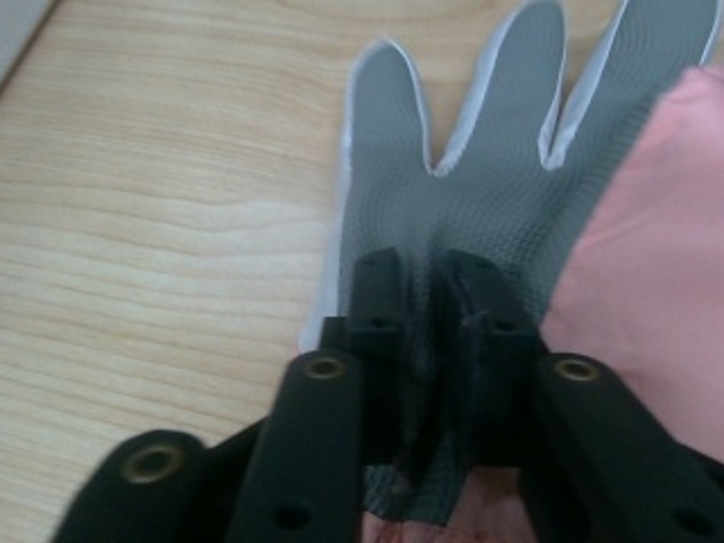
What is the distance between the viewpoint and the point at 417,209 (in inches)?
5.01

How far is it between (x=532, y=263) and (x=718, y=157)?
0.151 feet

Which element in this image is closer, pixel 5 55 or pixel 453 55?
pixel 453 55

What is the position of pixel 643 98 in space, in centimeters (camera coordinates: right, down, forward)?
(7.5, -4.6, 12.9)

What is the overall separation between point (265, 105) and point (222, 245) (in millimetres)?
56

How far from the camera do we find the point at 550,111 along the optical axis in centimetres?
14.0

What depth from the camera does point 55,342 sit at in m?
0.155

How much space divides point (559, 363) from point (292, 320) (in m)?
0.086

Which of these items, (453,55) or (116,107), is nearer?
(453,55)

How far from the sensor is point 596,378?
0.222 ft

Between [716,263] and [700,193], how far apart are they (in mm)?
17

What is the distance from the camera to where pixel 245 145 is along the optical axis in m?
0.172

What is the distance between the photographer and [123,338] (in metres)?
0.151

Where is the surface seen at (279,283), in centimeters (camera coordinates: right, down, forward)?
(-2.5, 0.4, 14.8)

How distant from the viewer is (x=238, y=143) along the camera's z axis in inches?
6.81

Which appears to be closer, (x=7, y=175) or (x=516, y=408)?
(x=516, y=408)

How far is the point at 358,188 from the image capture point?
12.9 cm

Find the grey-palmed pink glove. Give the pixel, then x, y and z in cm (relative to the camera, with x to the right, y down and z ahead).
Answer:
(528, 170), at (4.6, -2.8, 13.5)
